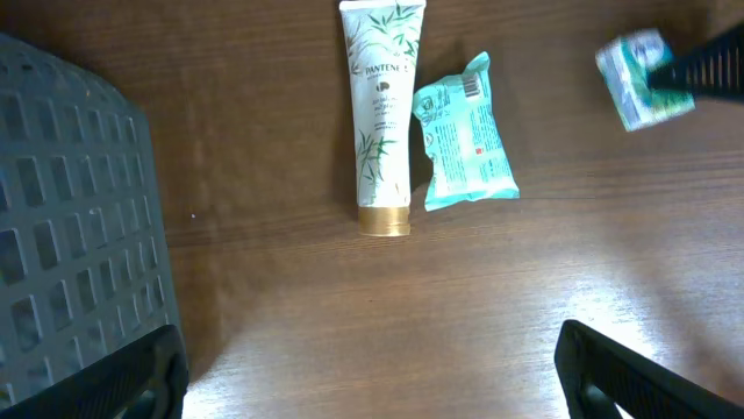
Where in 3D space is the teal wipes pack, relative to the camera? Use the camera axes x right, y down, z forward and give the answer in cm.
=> 8.9, -2.8, 33.4
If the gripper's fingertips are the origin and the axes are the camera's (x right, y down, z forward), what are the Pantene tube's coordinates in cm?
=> 0.8, -19.8, 23.3
